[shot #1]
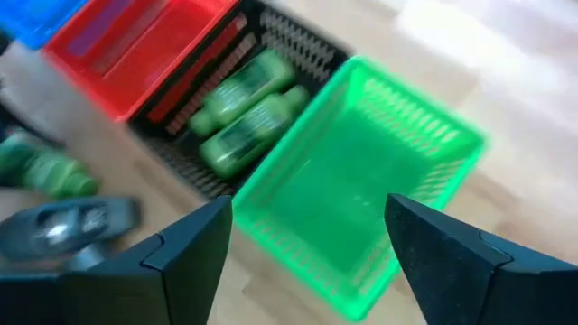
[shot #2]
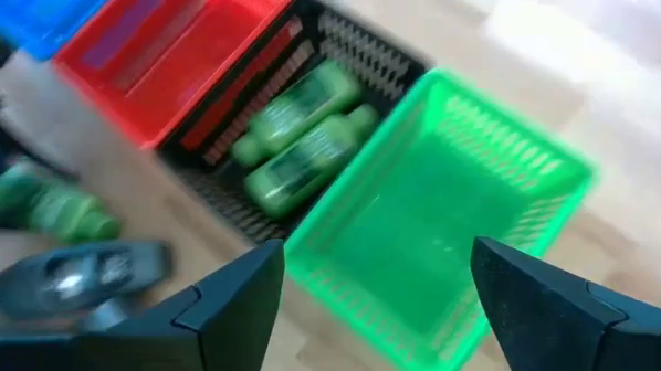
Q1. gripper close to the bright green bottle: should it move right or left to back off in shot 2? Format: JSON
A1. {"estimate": "right"}

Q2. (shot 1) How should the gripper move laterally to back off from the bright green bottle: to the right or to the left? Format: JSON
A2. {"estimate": "right"}

